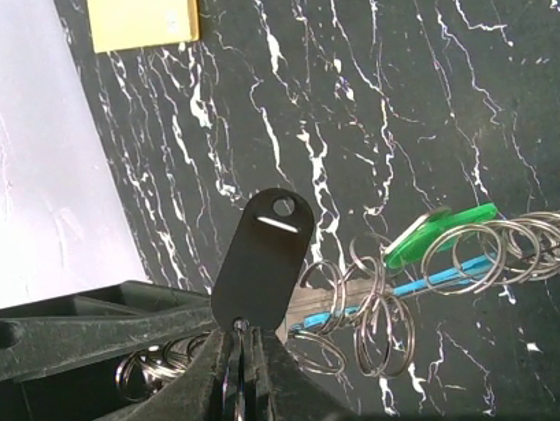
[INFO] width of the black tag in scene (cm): 2.2
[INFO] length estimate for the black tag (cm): 4.1
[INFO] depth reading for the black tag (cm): 16.1
